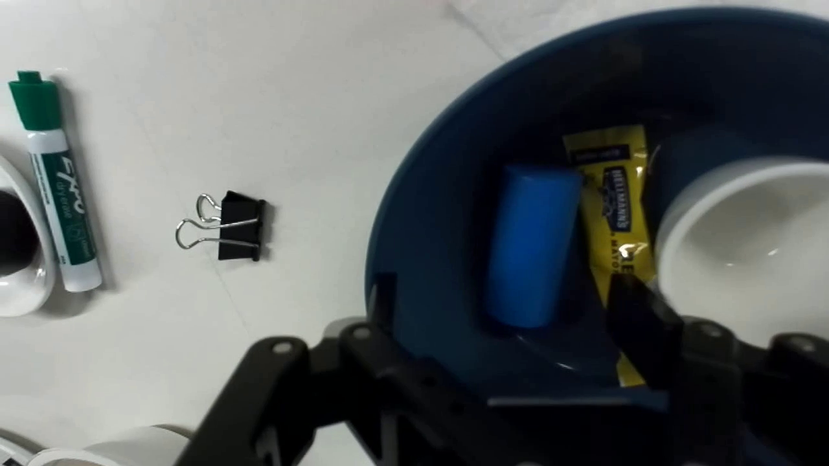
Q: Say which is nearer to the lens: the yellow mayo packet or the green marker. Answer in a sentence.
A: The yellow mayo packet and the green marker differ in depth, and the closer of them is the yellow mayo packet.
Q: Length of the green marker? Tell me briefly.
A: Lengthwise, the green marker comes in at around 0.120 m.
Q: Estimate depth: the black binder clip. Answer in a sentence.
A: The distance between the camera and the black binder clip comes out to 0.236 m.
